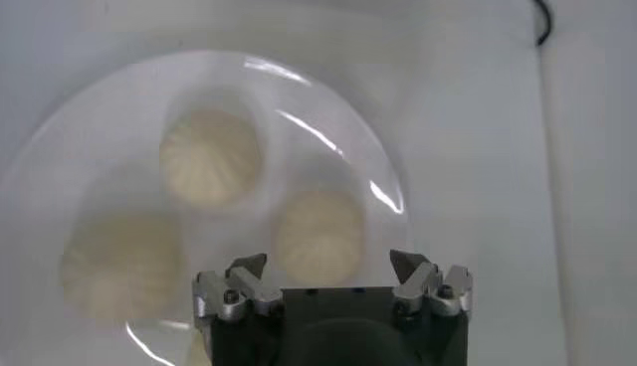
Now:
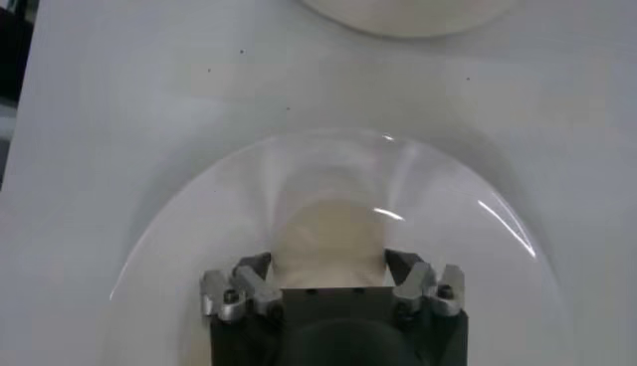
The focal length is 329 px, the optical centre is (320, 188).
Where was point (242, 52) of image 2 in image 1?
out of view
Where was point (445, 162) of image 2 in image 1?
[310, 82]
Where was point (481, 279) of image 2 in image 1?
[345, 180]
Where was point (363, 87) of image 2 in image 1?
[248, 27]
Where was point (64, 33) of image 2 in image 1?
out of view
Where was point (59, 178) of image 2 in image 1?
out of view
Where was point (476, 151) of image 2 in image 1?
[343, 82]
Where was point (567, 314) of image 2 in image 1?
[417, 210]
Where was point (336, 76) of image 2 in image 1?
[224, 17]
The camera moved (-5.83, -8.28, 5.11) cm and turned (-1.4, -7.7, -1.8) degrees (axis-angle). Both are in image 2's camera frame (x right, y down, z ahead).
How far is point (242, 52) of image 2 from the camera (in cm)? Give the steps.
Same point in image 1: out of view, so can't triangulate
Depth by eye ~ 26.6 cm
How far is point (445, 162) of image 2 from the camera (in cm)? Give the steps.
Same point in image 1: (310, 82)
Lens distortion: small
Without the rotation = (310, 82) rotated by (1.4, 7.7, 1.8) degrees = (358, 73)
Shift in y = 73 - 162 = -89 px
Pixels from centre = 73 - 188 = -115 px
Depth = (focal length * move down - pixels from centre * move ahead) / shift = (329 * (-8.28) - (-115) * 5.11) / (-89) = (-2724.12 - (-587.65)) / (-89) = -2136.47 / (-89) = 24.0 cm
